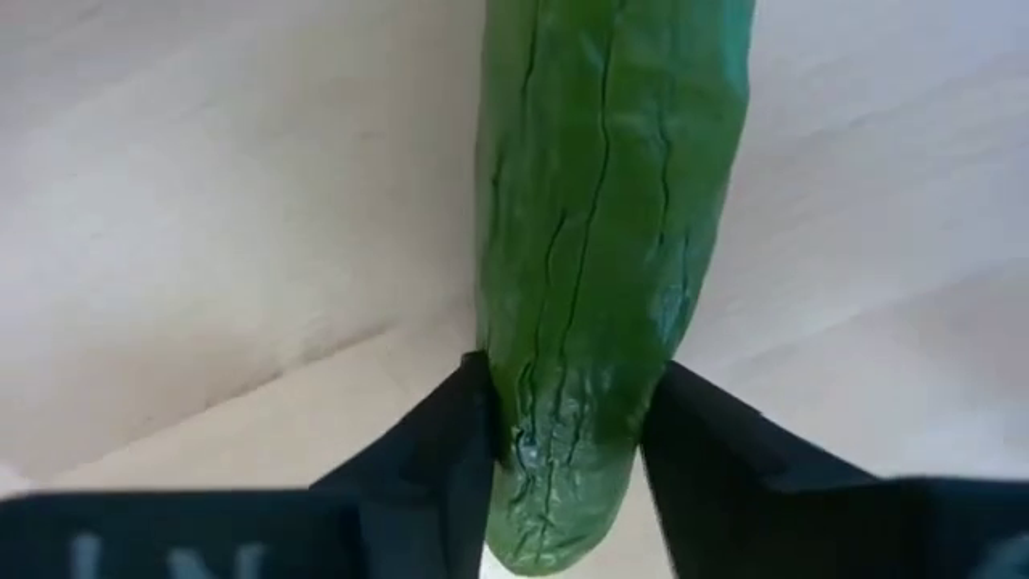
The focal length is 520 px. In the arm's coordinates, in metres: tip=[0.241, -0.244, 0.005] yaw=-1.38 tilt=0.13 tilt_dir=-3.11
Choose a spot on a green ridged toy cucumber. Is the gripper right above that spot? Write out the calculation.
Green ridged toy cucumber: pixel (603, 242)
Going straight down, the gripper lands at: (564, 379)
Error right in the picture ≈ 0.002 m
Error up in the picture ≈ 0.039 m
Picture right, in the arm's axes = (cos(yaw), sin(yaw)) = (cos(-1.38), sin(-1.38)) = (0.190, -0.982)
Picture up, in the arm's axes = (-sin(yaw), cos(yaw)) = (0.982, 0.190)
Move = error right × picture right + error up × picture up = 0.002 × (0.190, -0.982) + 0.039 × (0.982, 0.190) = (0.039, 0.005) m
Goal = tip + move = (0.241, -0.244) + (0.039, 0.005) = (0.280, -0.239) m
Distance to move = √(0.039² + 0.005²) = 0.039 m
Lined up (within 0.02 m)? 0.039 ≥ 0.02, so no
